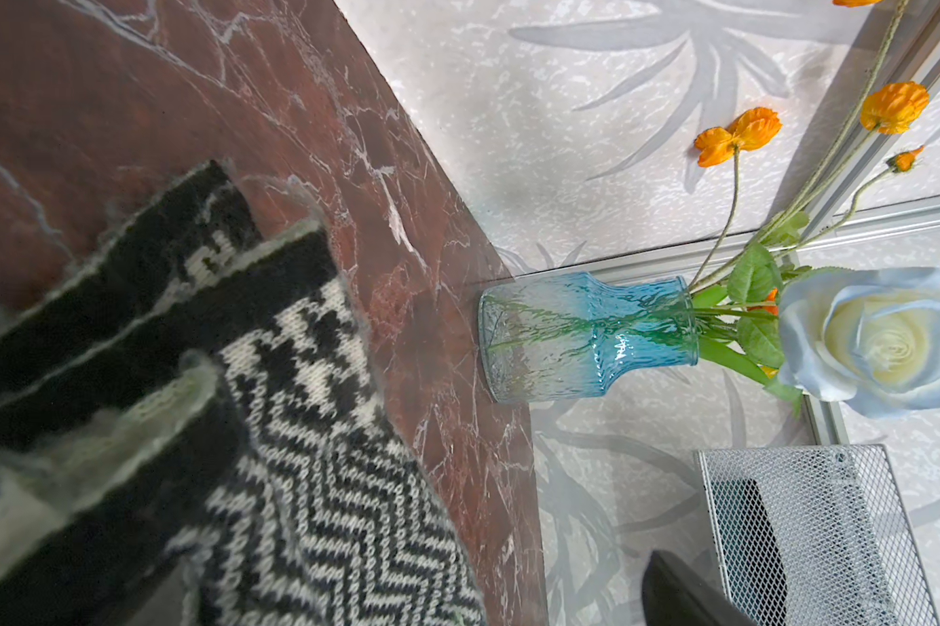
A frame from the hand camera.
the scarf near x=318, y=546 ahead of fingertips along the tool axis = 5 centimetres.
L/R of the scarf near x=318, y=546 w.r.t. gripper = Left.
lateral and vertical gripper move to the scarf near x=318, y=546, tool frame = 3 centimetres to the left, 5 centimetres down.
